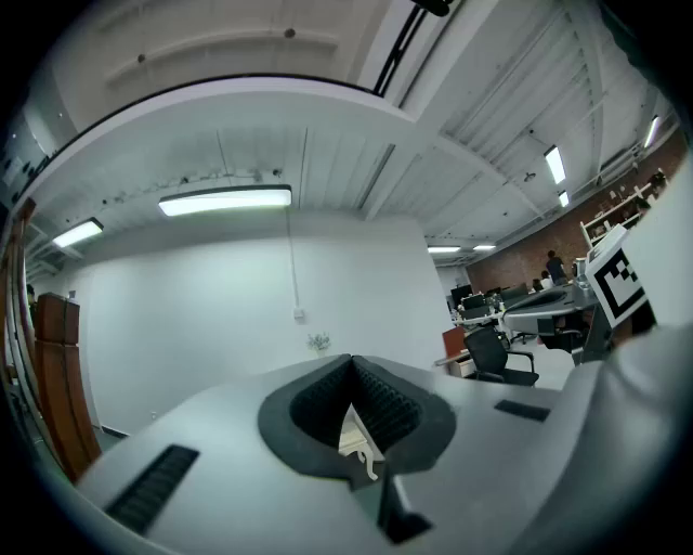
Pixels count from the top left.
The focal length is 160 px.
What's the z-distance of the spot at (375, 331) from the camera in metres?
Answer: 1.77 m
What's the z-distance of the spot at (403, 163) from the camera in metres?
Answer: 1.40 m
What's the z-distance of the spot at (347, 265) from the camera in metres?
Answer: 1.94 m
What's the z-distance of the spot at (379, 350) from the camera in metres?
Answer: 1.71 m
